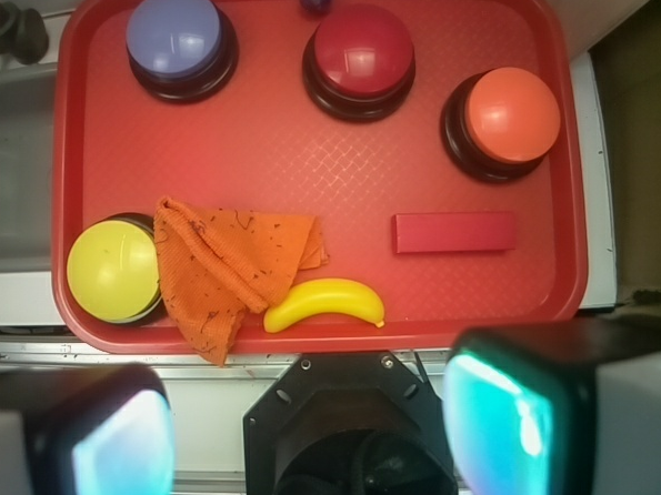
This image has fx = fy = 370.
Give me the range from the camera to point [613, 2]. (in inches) 9.9
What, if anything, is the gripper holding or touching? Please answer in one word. Nothing
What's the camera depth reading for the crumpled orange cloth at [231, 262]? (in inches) 9.4
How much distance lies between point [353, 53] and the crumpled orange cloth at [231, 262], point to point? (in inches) 6.8
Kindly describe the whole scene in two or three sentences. A red tray with a raised rim rests on a light-coloured surface and holds dome-topped objects in blue, red, orange and yellow on dark bases, together with a crumpled orange cloth, a yellow banana-shaped item and a red rectangular block. A small dark blue round object is partly visible at the top edge. Dark gripper parts with blurry, glowing blue-green surfaces appear along the bottom of the view.
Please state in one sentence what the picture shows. The picture shows a red tray holding several round, coloured push-button-like objects, an orange cloth, a yellow toy banana and a red block, seen from above.
